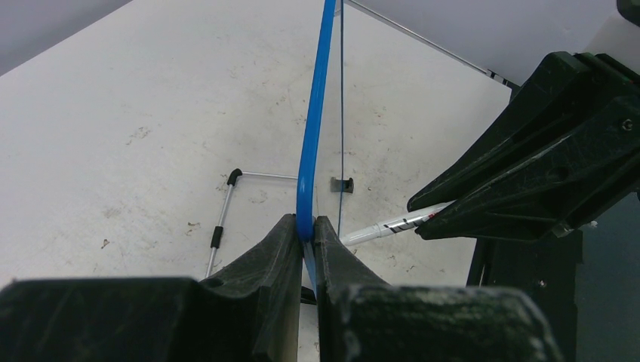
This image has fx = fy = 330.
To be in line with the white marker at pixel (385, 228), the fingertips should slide 4.6 cm to the right.
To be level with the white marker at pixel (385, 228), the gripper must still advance 2.5 cm.
